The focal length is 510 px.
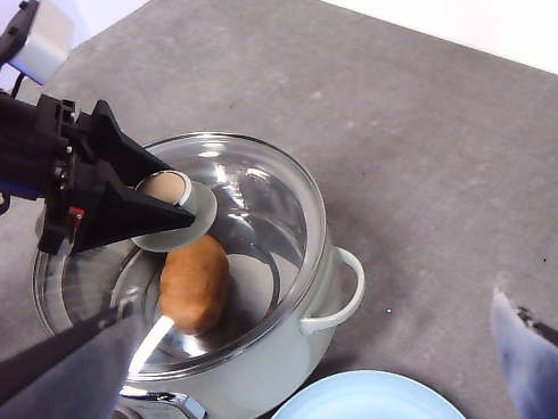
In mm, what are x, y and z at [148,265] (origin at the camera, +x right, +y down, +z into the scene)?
(-131, 57, 531)

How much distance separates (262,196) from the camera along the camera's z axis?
0.50 m

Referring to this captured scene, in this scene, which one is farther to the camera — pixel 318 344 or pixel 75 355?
pixel 318 344

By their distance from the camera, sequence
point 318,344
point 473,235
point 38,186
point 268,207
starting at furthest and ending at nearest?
point 473,235, point 268,207, point 318,344, point 38,186

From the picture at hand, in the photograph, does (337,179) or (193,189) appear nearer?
(193,189)

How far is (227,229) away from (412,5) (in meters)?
0.48

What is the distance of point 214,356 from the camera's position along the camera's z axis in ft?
1.18

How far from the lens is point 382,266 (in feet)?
1.76

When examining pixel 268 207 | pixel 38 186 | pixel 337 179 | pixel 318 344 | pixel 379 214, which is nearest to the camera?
pixel 38 186

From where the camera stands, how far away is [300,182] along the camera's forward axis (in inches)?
17.60

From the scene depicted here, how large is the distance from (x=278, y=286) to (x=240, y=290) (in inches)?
1.57

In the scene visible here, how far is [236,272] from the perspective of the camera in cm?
54.1

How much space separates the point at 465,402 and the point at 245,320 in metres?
0.21

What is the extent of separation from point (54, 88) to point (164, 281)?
51.8cm

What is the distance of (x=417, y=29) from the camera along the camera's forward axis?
79.3 centimetres

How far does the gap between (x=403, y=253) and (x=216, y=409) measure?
483mm

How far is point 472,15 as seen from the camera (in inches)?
28.16

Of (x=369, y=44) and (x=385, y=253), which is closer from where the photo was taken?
(x=385, y=253)

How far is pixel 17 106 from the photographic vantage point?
33.6 centimetres

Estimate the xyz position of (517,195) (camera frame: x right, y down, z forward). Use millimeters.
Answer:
(269, -16, 563)

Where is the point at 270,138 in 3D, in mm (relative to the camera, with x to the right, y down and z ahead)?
(-11, -95, 686)

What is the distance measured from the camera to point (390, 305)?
0.51m

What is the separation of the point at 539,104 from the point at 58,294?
59.3 centimetres
